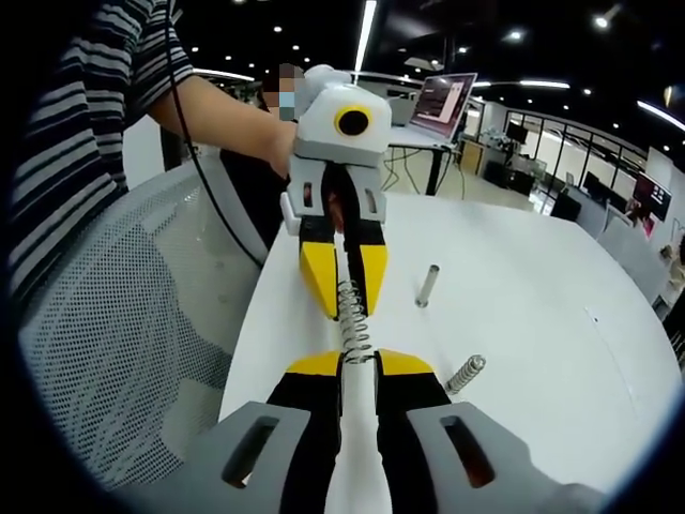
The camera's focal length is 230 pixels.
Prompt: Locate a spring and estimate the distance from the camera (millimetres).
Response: (466, 375), 158 millimetres

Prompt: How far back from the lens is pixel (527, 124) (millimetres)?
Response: Measured from the camera, pixel (527, 124) is 3694 millimetres away.

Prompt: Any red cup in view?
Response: nope

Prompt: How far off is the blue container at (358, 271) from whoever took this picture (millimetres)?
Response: I can't tell, because I don't see any blue container.

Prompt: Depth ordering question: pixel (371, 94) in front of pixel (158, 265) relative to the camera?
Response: yep

